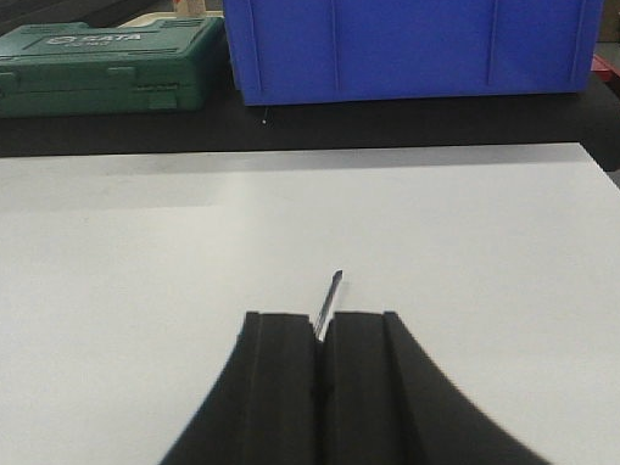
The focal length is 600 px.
<question>So how far away from us is the white bench near (81, 255) in this picture?</question>
<answer>The range from the camera to the white bench near (81, 255) is 56.6 cm.</answer>
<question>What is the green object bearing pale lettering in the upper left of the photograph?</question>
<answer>A hard plastic case</answer>
<question>How long would a straight line from the spot at pixel (369, 426) to the spot at pixel (240, 27) be?</question>
<answer>The spot at pixel (369, 426) and the spot at pixel (240, 27) sit about 71.1 cm from each other.</answer>
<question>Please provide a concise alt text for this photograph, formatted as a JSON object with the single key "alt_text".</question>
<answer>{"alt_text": "Dark gripper fingers above a white work surface with a thin rod-like object on it, and storage containers in the background."}</answer>
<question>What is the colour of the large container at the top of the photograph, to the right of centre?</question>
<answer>Blue</answer>
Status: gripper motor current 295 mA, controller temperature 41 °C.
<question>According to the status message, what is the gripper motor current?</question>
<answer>The gripper motor current is 295 mA.</answer>
<question>So how far away from us is the spot at pixel (369, 426) in this picture?</question>
<answer>From the lens, the spot at pixel (369, 426) is about 8.7 cm away.</answer>
